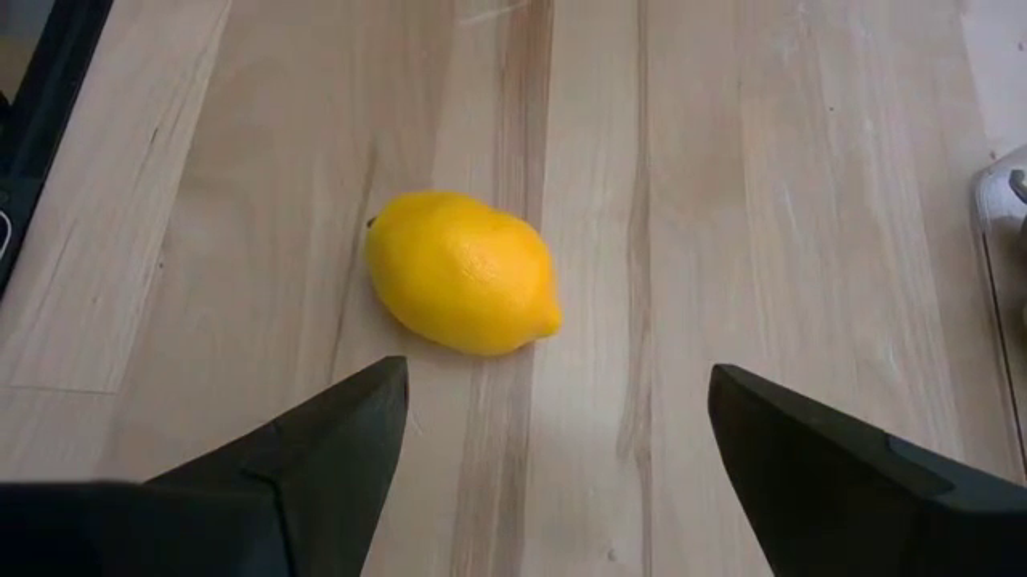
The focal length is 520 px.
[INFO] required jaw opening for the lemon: 4.6 centimetres
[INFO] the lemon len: 6.9 centimetres
